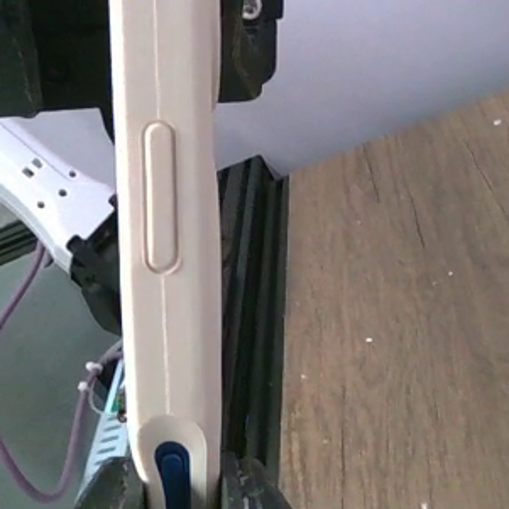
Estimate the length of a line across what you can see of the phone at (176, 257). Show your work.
Physical size: about 1.2 cm
Opposite edges: (121, 259), (218, 257)
Size in pixels = sqrt((218 - 121)^2 + (259 - 257)^2) = 97 px
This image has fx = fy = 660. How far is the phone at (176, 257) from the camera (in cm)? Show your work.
Distance = focal length * physical size / size in pixels = 660 * 1.2 / 97 = 8.2 cm
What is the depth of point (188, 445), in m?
0.082
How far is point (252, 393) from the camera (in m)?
0.510
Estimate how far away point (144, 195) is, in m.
0.080
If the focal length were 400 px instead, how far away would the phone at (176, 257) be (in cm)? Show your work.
Distance = focal length * physical size / size in pixels = 400 * 1.2 / 97 = 4.9 cm
